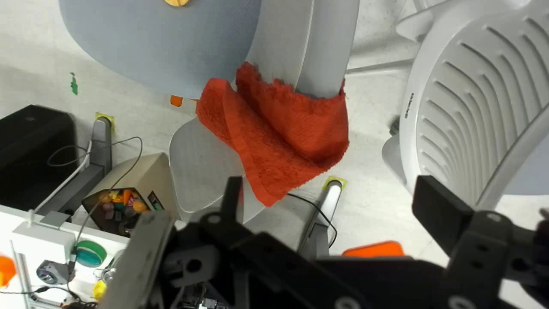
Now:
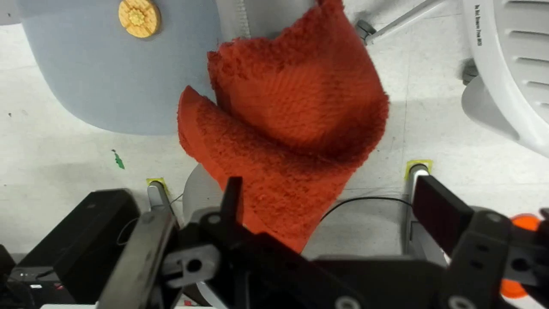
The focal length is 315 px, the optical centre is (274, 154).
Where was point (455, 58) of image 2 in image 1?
[391, 111]
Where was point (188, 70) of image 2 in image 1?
[198, 45]
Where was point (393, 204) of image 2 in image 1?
[306, 205]
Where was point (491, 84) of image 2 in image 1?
[403, 145]
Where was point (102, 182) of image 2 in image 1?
[47, 99]
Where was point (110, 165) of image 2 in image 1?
[63, 86]
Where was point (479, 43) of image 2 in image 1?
[405, 117]
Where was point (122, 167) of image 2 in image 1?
[75, 93]
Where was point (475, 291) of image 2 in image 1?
on the gripper
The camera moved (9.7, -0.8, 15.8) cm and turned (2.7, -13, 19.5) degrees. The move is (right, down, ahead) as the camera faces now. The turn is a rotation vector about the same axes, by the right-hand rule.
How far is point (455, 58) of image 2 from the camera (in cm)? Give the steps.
In image 1: (391, 111)
Lens distortion: small
Without the rotation = (391, 111) rotated by (-2.7, 13, -19.5) degrees = (456, 69)
Disparity in y = 69 - 58 = 11 px
Pixels from centre = 69 - 154 = -85 px
Depth = (focal length × move down - pixels from centre × move ahead) / disparity = (315 × (-0.8) - (-85) × 15.8) / 11 = (-252 - (-1343)) / 11 = 1091 / 11 = 99.2 cm
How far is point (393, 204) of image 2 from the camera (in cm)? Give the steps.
In image 1: (306, 205)
Lens distortion: small
Without the rotation = (306, 205) rotated by (-2.7, 13, -19.5) degrees = (400, 196)
Disparity in y = 196 - 204 = -8 px, too small to triangulate
Depth by eye ≈ 128.4 cm
